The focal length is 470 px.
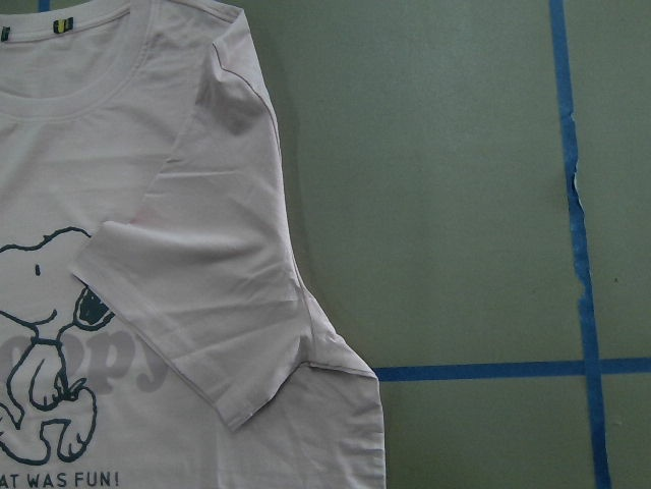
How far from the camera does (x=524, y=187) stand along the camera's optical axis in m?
0.333

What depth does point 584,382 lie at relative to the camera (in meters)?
0.314

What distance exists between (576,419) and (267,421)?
0.686 feet

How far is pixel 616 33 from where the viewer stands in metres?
0.339

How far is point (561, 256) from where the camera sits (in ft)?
1.066

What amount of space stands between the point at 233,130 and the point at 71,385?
22.2 cm

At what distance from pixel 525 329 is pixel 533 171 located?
0.364 ft

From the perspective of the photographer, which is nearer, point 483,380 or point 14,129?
point 483,380

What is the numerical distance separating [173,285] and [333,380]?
135mm

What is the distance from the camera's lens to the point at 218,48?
36.6 centimetres

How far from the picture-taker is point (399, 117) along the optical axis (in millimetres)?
348

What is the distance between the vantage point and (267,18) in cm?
36.6

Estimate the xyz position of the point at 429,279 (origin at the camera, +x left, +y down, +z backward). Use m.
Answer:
(-0.073, 0.026, -0.332)

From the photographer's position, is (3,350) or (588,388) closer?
(588,388)

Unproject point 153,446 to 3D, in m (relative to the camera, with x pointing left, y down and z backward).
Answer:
(0.123, 0.144, -0.333)

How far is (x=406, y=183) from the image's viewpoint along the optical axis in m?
0.341

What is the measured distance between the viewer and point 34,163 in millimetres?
369

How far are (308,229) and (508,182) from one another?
0.146 metres

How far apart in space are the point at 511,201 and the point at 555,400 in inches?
5.45

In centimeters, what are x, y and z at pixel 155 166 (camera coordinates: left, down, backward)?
(13.1, -5.8, -36.0)

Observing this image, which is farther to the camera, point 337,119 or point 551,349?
point 337,119
